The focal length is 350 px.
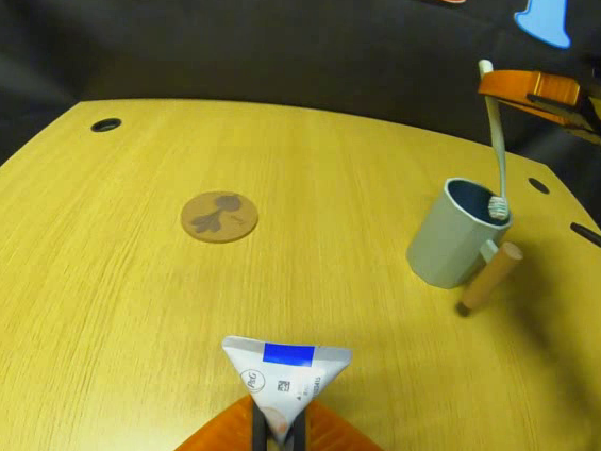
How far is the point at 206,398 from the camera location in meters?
0.18

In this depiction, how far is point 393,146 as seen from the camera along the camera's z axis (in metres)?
0.49

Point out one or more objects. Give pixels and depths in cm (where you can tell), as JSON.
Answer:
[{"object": "toothpaste", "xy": [285, 379], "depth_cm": 11.6}, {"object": "worktop", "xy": [51, 299], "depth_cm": 21.5}, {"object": "toothbrush", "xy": [496, 139]}]

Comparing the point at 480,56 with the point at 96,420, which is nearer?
the point at 96,420

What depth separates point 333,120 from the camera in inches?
21.09

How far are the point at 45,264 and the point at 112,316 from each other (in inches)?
3.93

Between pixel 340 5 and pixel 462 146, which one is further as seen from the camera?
pixel 462 146

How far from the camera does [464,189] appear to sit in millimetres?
285

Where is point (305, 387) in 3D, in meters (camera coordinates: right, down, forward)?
(0.003, 0.069, 0.114)

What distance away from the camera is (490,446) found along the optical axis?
0.17 m

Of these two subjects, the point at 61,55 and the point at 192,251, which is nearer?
the point at 192,251

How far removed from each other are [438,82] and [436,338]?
491 millimetres

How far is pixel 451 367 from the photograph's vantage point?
222 mm

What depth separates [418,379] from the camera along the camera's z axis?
21.3 centimetres

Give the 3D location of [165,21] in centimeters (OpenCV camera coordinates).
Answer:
(-22.0, -40.5, 45.1)

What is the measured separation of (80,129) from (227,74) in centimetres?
26.4

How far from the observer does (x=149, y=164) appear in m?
0.37

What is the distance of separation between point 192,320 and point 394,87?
53.4cm
